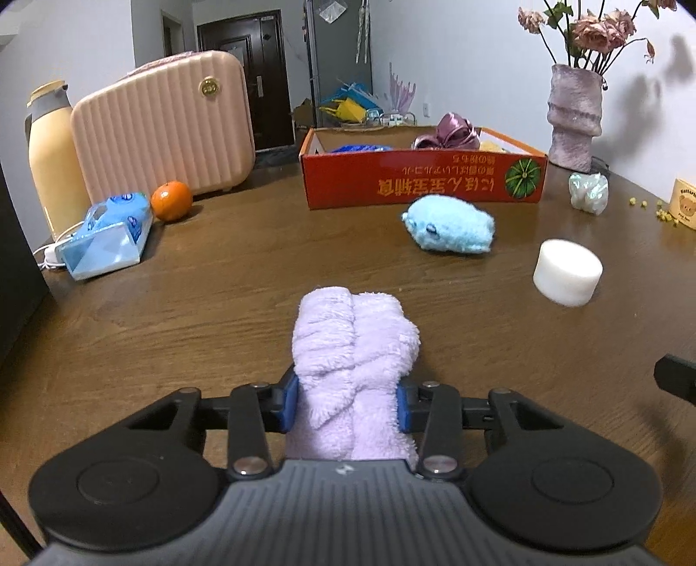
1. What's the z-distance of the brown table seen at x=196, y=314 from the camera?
around 24.5 cm
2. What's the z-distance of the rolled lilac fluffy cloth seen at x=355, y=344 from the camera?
around 13.6 cm
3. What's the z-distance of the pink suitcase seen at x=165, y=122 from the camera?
around 38.7 cm
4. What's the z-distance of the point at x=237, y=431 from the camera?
around 7.3 cm
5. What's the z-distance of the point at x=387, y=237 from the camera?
around 32.3 cm
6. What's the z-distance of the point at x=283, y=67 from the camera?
around 368.6 cm
